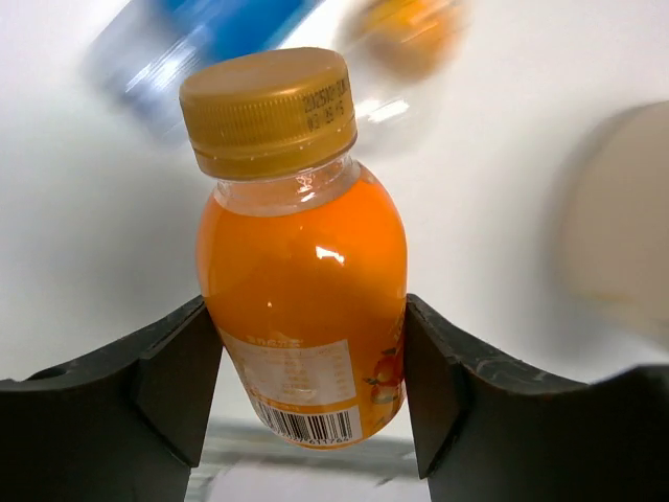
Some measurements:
### What is the distance between the camera and the spot at (176, 380)? Round it. Say it as you would aloud.
Four inches

### The spot at (441, 372) vs the spot at (43, 157): is the first one nearer the camera? (Y/N)
Y

### Distance, the spot at (638, 59) to the spot at (43, 157)? Round it. Say it as you would aloud.
Seventeen inches

### What is the depth value of the spot at (545, 469)? Round it. Say it as you would aloud.
Two inches

### Identify whichever of the spot at (104, 46) and the spot at (638, 59) lies farther from the camera.
The spot at (638, 59)

### Please estimate how far the spot at (176, 380) lies from the spot at (42, 217). Round it. Say it as you would aloud.
Eight inches

### Estimate the distance between the camera and the spot at (42, 217). Round it. Say it as you would aloud.
Nine inches

### What's the spatial distance between the spot at (441, 372) and the spot at (104, 46)? Round it. Say it as you would aloud.
Ten inches

